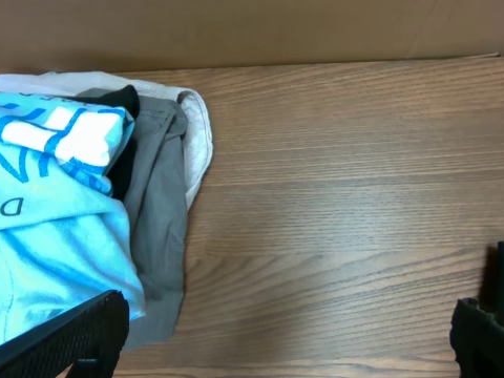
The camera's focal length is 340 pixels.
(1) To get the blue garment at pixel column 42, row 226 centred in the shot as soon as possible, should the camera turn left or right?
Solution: left
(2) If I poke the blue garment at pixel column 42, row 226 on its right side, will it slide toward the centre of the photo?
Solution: no
